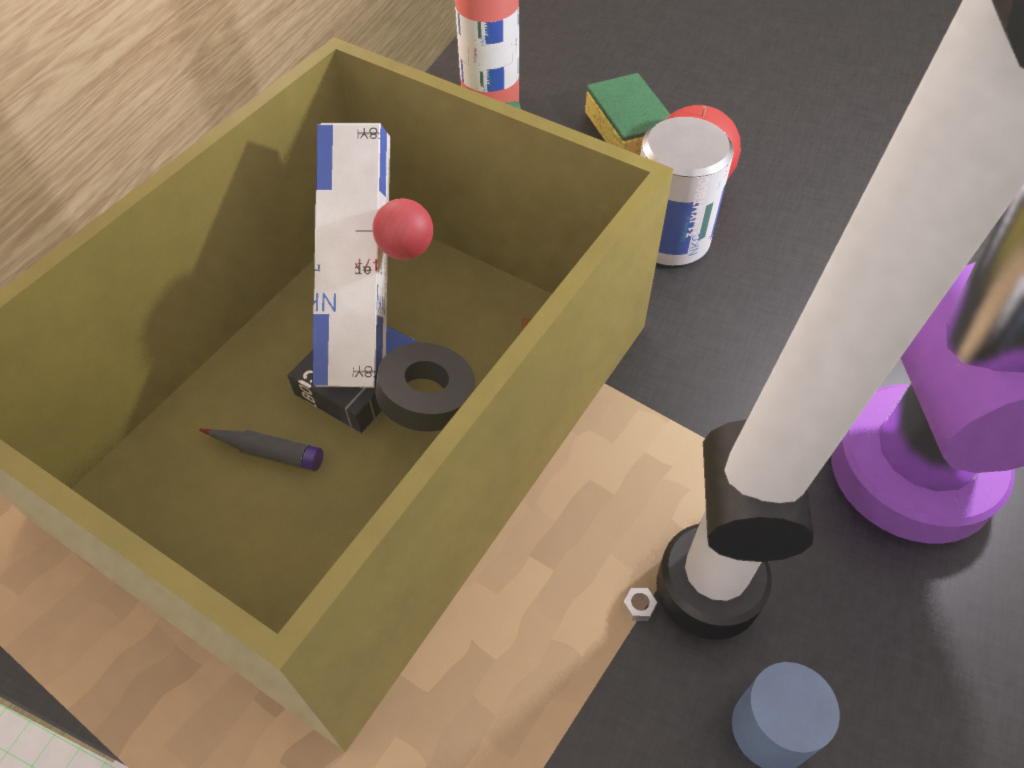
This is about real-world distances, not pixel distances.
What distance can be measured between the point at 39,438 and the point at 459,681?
1.087ft

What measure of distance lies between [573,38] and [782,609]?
686 millimetres

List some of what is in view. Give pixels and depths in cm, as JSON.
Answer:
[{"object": "can", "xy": [690, 184], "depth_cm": 66.5}, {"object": "box", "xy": [349, 255], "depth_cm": 60.1}]

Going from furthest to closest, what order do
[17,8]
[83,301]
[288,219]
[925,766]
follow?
1. [17,8]
2. [288,219]
3. [83,301]
4. [925,766]

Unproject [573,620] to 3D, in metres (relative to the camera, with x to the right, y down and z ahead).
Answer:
(0.041, 0.159, 0.559)

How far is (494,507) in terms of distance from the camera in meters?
0.557

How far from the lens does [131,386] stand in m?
0.625

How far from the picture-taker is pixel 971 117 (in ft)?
0.776

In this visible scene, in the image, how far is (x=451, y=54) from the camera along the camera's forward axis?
940 millimetres

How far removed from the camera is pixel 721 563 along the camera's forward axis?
489 mm

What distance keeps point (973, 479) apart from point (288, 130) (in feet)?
1.856

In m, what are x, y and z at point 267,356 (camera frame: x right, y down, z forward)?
(-0.203, -0.023, 0.688)

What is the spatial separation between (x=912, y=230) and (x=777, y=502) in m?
0.185

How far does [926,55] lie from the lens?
0.929m

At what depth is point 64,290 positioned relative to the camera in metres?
0.535

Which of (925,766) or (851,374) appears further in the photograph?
(925,766)

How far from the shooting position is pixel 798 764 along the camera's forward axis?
49.4 centimetres

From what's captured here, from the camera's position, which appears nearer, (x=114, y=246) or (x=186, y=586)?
(x=186, y=586)
